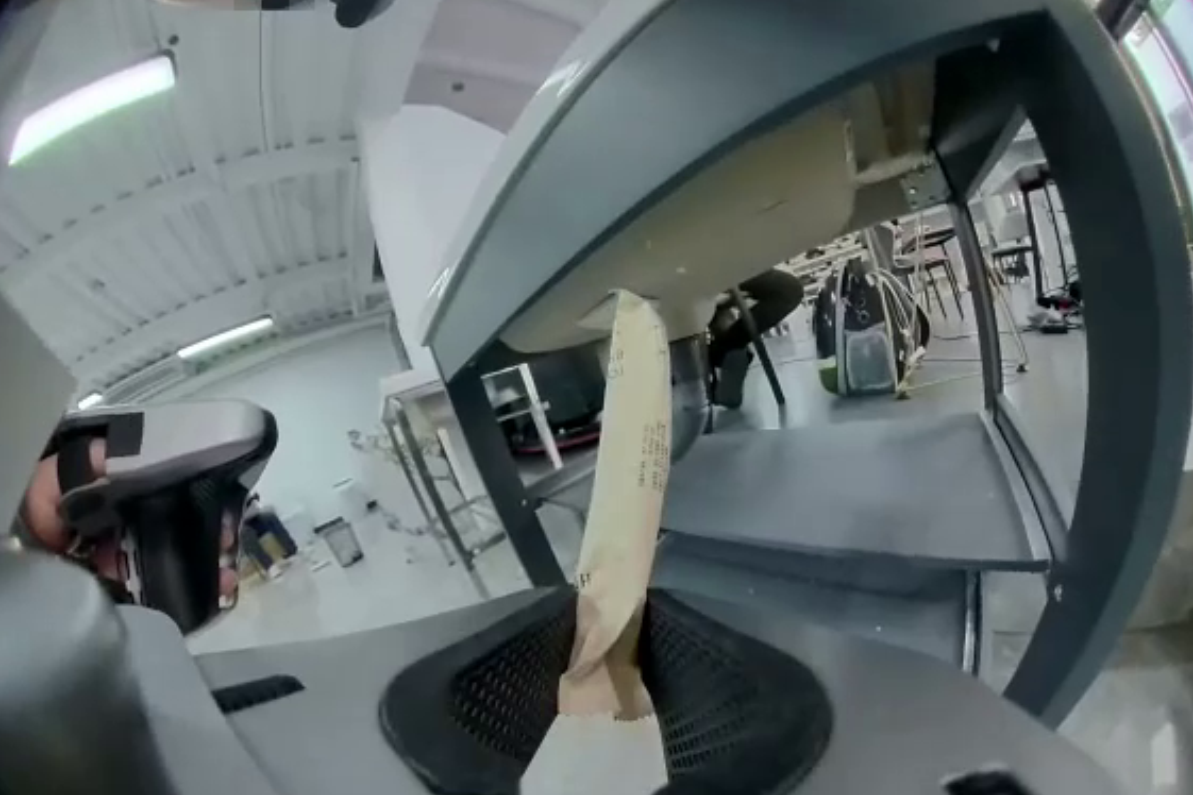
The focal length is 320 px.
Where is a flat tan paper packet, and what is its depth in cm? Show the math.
Location: (628, 489)
Edge pixels: (590, 503), (662, 508)
Apparent size = sqrt((662 - 590)**2 + (508 - 503)**2) = 72 px
Real size ~ 2.4 cm
Distance = focal length * real size / apparent size = 320 * 2.4 / 72 = 10.7 cm
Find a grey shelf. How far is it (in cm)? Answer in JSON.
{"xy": [864, 481], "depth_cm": 25.7}
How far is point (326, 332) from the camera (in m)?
3.416
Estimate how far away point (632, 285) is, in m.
0.266
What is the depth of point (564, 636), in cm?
9.4
